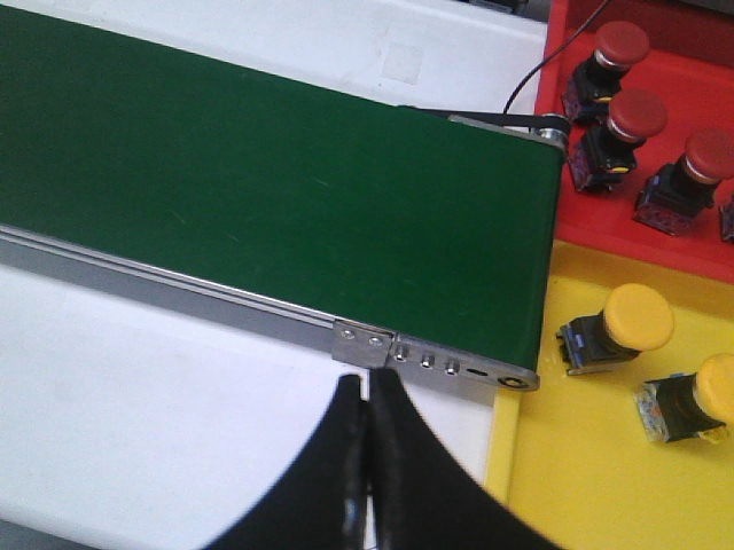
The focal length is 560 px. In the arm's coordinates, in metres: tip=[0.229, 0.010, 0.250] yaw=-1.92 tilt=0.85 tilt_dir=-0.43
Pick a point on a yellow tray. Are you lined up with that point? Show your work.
Yellow tray: at (577, 469)
Spot straight below the gripper: (340, 511)
Error right in the image ≈ 0.143 m
Error up in the image ≈ 0.023 m
Image right, in the arm's axes = (cos(yaw), sin(yaw)) = (cos(-1.92), sin(-1.92)) = (-0.342, -0.940)
Image up, in the arm's axes = (-sin(yaw), cos(yaw)) = (0.940, -0.342)
Move = error right × image right + error up × image up = 0.143 × (-0.342, -0.940) + 0.023 × (0.940, -0.342) = (-0.027, -0.142) m
New position = tip + move = (0.229, 0.010) + (-0.027, -0.142) = (0.202, -0.132) m
Length of the move = √((-0.027)² + (-0.142)²) = 0.145 m
Lined up (within 0.02 m)? 0.145 ≥ 0.02, so no
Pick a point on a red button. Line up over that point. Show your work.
Red button: at (623, 42)
Spot straight below the gripper: (340, 511)
Error right in the image ≈ 0.191 m
Error up in the image ≈ 0.291 m
Image right, in the arm's axes = (cos(yaw), sin(yaw)) = (cos(-1.92), sin(-1.92)) = (-0.342, -0.940)
Image up, in the arm's axes = (-sin(yaw), cos(yaw)) = (0.940, -0.342)
Move = error right × image right + error up × image up = 0.191 × (-0.342, -0.940) + 0.291 × (0.940, -0.342) = (0.208, -0.279) m
New position = tip + move = (0.229, 0.010) + (0.208, -0.279) = (0.437, -0.269) m
Length of the move = √(0.208² + (-0.279)²) = 0.348 m
Lined up to begin with (within 0.02 m)? 0.348 ≥ 0.02, so no
